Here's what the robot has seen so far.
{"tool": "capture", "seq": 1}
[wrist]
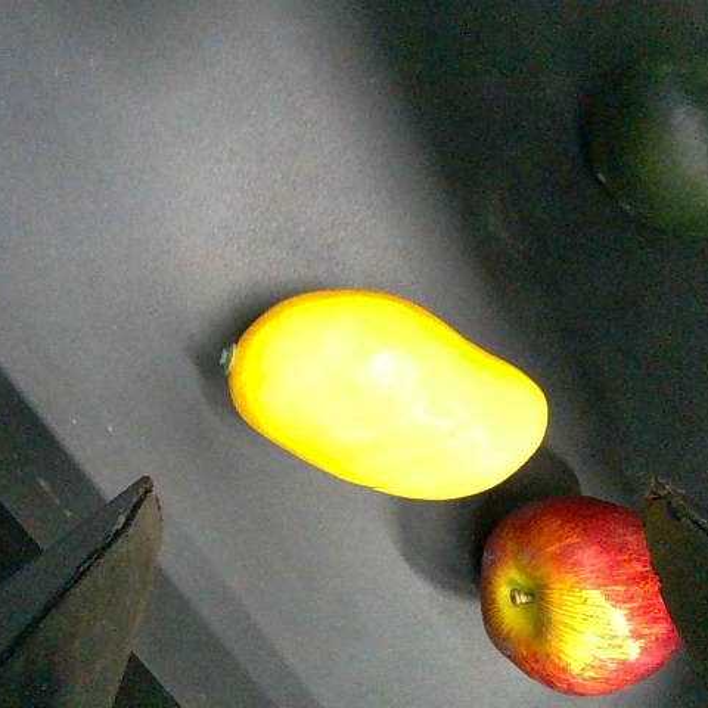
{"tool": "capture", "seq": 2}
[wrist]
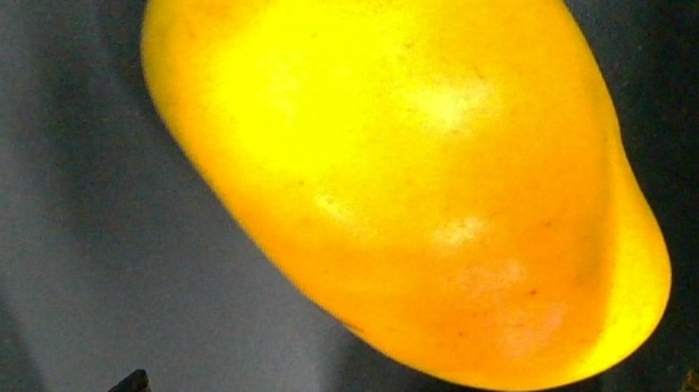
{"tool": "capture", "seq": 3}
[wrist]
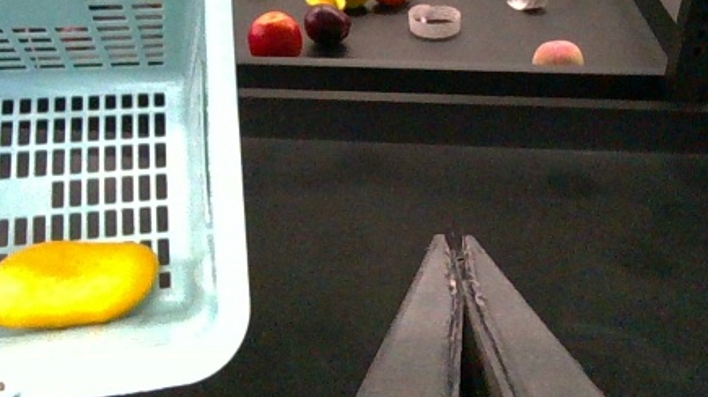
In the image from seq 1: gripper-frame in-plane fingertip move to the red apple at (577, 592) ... right: 7.1 cm and down: 9.5 cm
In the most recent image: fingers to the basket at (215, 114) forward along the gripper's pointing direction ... 25.2 cm
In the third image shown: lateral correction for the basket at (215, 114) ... left
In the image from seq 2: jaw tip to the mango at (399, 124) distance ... 4.2 cm
